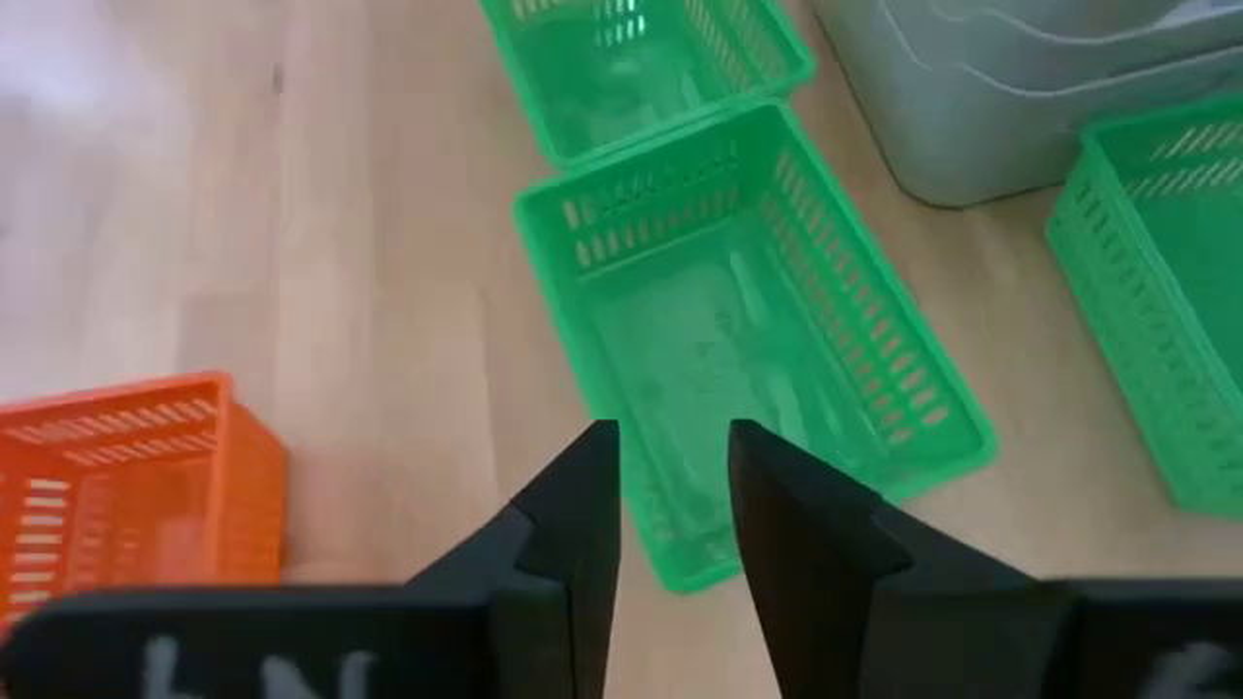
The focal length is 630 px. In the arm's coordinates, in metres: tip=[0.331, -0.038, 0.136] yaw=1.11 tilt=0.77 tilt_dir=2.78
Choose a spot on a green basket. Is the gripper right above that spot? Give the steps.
Green basket: pixel (735, 313)
Going straight down, the gripper lands at: (685, 548)
Error right in the picture ≈ 0.025 m
Error up in the picture ≈ 0.097 m
Picture right, in the arm's axes = (cos(yaw), sin(yaw)) = (cos(1.11), sin(1.11)) = (0.445, 0.896)
Picture up, in the arm's axes = (-sin(yaw), cos(yaw)) = (-0.896, 0.445)
Move = error right · picture right + error up · picture up = 0.025 · (0.445, 0.896) + 0.097 · (-0.896, 0.445) = (-0.076, 0.066) m
Goal = tip + move = (0.331, -0.038) + (-0.076, 0.066) = (0.255, 0.028) m
Length of the move = √((-0.076)² + 0.066²) = 0.101 m
Lined up (within 0.02 m)? 0.101 ≥ 0.02, so no
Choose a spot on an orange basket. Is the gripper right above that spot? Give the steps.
Orange basket: pixel (140, 465)
Going straight down, the gripper lands at: (685, 548)
Error right in the picture ≈ -0.224 m
Error up in the picture ≈ 0.034 m
Picture right, in the arm's axes = (cos(yaw), sin(yaw)) = (cos(1.11), sin(1.11)) = (0.445, 0.896)
Picture up, in the arm's axes = (-sin(yaw), cos(yaw)) = (-0.896, 0.445)
Move = error right · picture right + error up · picture up = -0.224 · (0.445, 0.896) + 0.034 · (-0.896, 0.445) = (-0.130, -0.186) m
Goal = tip + move = (0.331, -0.038) + (-0.130, -0.186) = (0.201, -0.224) m
Length of the move = √((-0.130)² + (-0.186)²) = 0.227 m
Lined up (within 0.02 m)? 0.227 ≥ 0.02, so no
